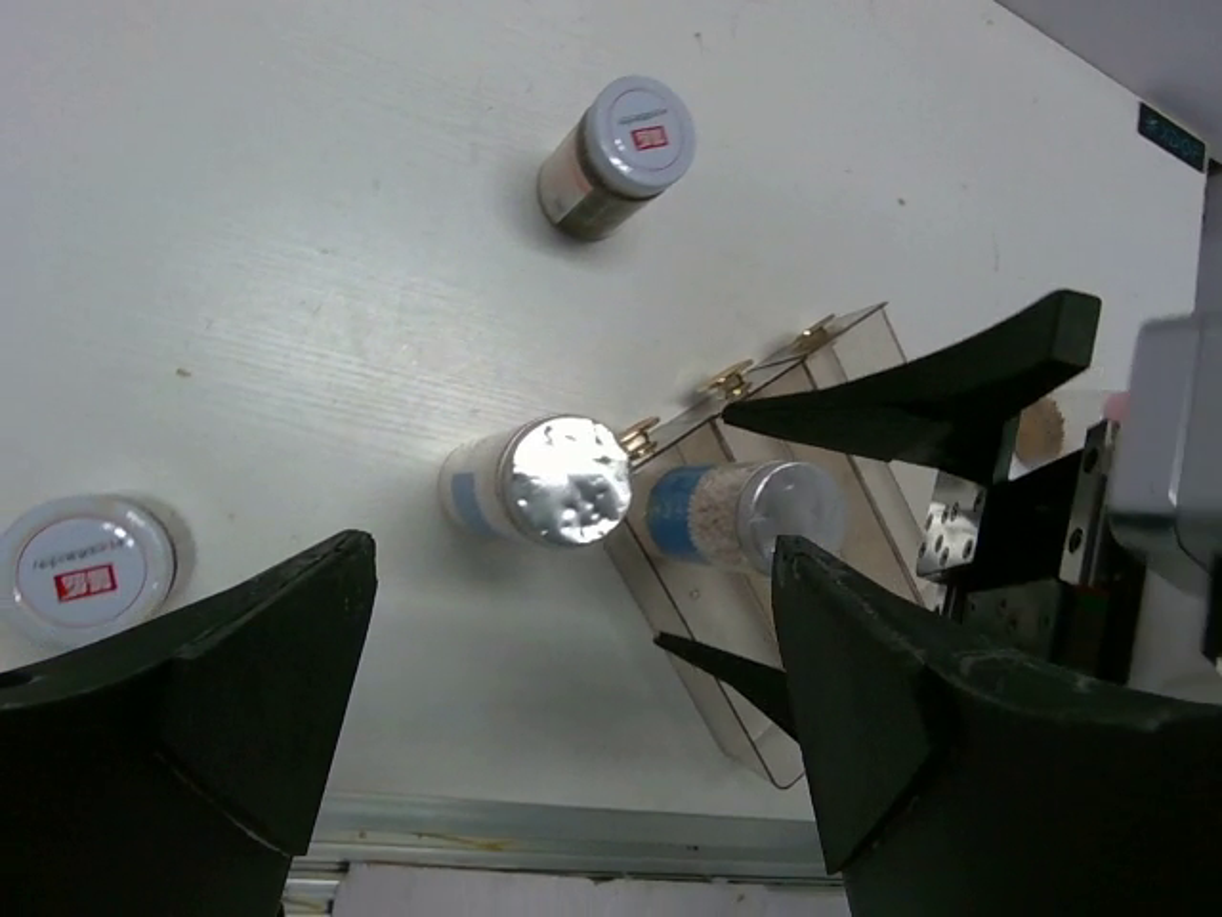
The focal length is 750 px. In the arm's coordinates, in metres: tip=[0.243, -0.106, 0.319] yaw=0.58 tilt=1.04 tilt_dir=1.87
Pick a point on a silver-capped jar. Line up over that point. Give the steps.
Silver-capped jar: pixel (545, 482)
Going straight down, the gripper lands at: (357, 540)
Gap right in the image ≈ 0.056 m
Gap up in the image ≈ 0.025 m
Image right, in the arm's axes = (cos(yaw), sin(yaw)) = (cos(0.58), sin(0.58)) = (0.836, 0.548)
Image up, in the arm's axes = (-sin(yaw), cos(yaw)) = (-0.548, 0.836)
Move = gap right × image right + gap up × image up = 0.056 × (0.836, 0.548) + 0.025 × (-0.548, 0.836) = (0.033, 0.052) m
Target = tip + move = (0.243, -0.106) + (0.033, 0.052) = (0.276, -0.054) m
Length of the move = √(0.033² + 0.052²) = 0.062 m
Already lined up (within 0.02 m)? 0.062 ≥ 0.02, so no
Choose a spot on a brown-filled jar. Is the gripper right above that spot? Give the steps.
Brown-filled jar: pixel (631, 148)
Going straight down, the gripper lands at: (357, 540)
Gap right in the image ≈ 0.119 m
Gap up in the image ≈ 0.208 m
Image right, in the arm's axes = (cos(yaw), sin(yaw)) = (cos(0.58), sin(0.58)) = (0.836, 0.548)
Image up, in the arm's axes = (-sin(yaw), cos(yaw)) = (-0.548, 0.836)
Move = gap right × image right + gap up × image up = 0.119 × (0.836, 0.548) + 0.208 × (-0.548, 0.836) = (-0.015, 0.239) m
Target = tip + move = (0.243, -0.106) + (-0.015, 0.239) = (0.228, 0.133) m
Length of the move = √((-0.015)² + 0.239²) = 0.239 m
Lined up (within 0.02 m)? 0.239 ≥ 0.02, so no
